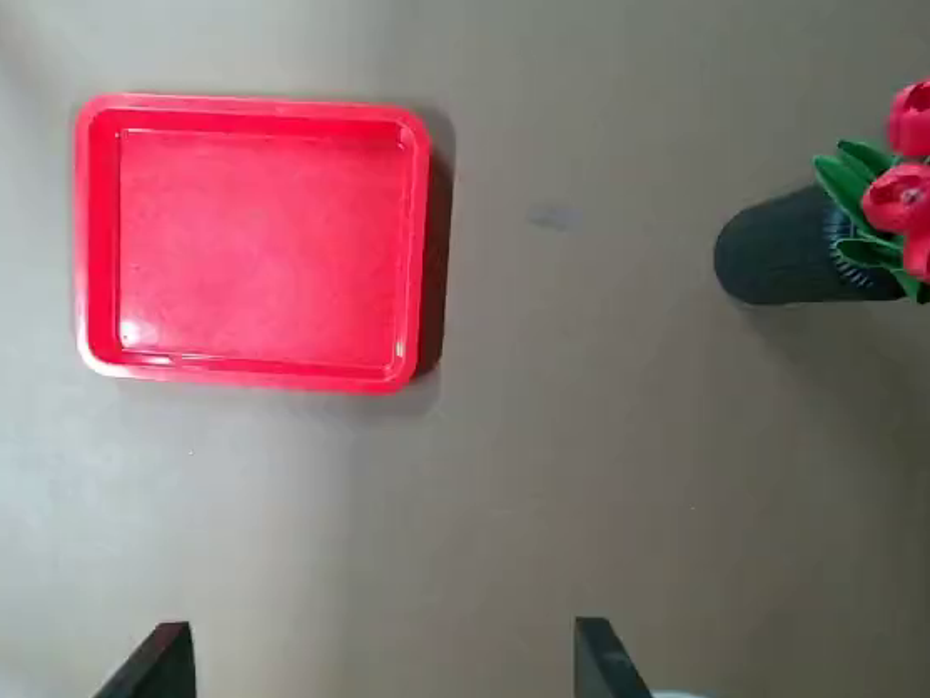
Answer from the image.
* **the red tray width (real):** 326mm
